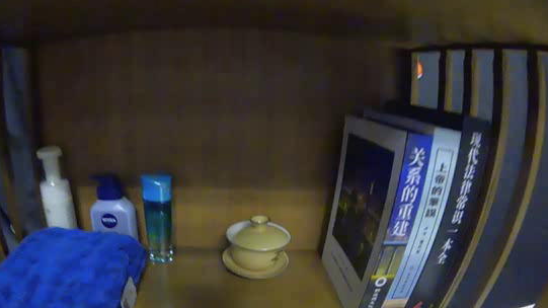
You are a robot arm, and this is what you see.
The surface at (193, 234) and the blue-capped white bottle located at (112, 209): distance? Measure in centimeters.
13.5 centimeters
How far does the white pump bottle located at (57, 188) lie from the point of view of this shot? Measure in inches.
15.5 inches
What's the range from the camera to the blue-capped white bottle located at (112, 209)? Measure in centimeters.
40.3 centimeters
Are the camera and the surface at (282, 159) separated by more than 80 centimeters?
no
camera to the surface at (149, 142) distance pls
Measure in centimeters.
44.3 centimeters
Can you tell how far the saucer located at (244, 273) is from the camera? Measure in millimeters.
395 millimeters
